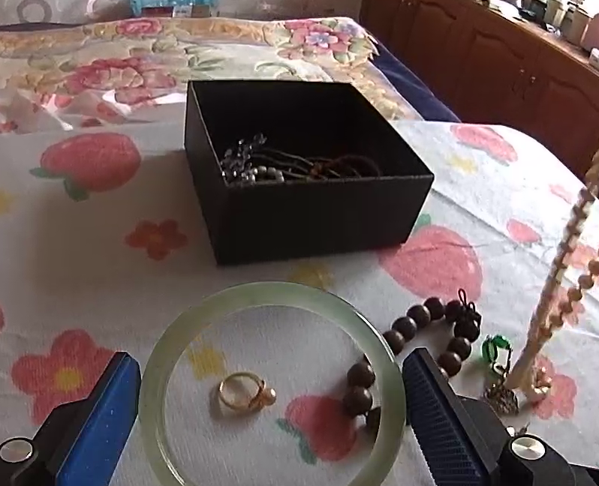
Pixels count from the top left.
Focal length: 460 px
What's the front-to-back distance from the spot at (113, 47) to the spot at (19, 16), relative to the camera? 451 mm
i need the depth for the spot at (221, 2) 1906 mm
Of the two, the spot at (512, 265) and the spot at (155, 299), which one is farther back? the spot at (512, 265)
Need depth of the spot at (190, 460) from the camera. 174 mm
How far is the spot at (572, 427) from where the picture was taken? 216 mm
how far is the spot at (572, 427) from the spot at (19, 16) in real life 2205 mm
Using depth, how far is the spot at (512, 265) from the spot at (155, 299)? 244 mm
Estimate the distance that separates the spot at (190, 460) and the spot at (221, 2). 2129 mm
